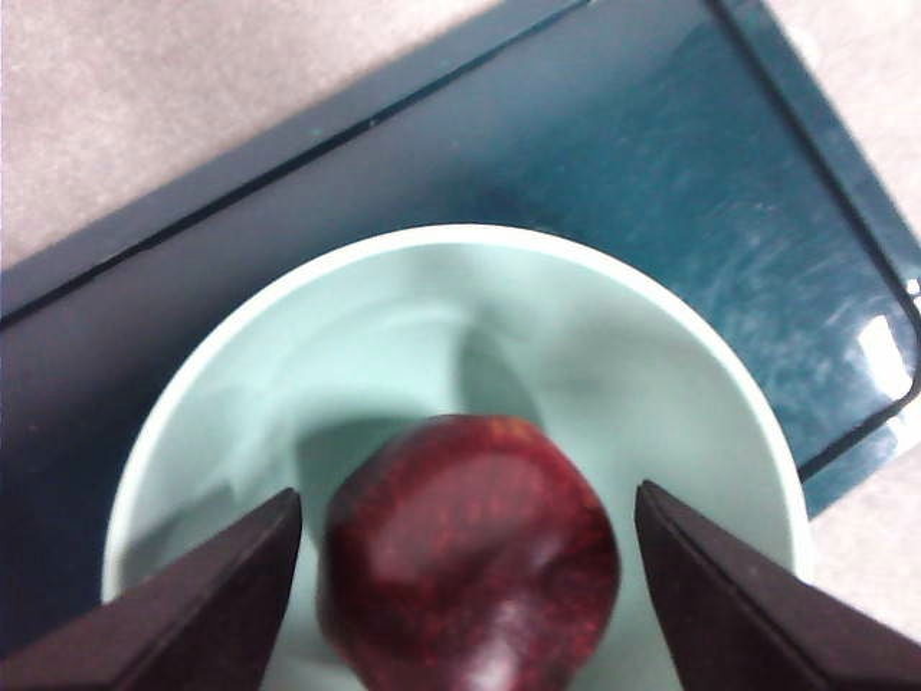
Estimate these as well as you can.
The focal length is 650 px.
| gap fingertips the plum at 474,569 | 18 mm. |
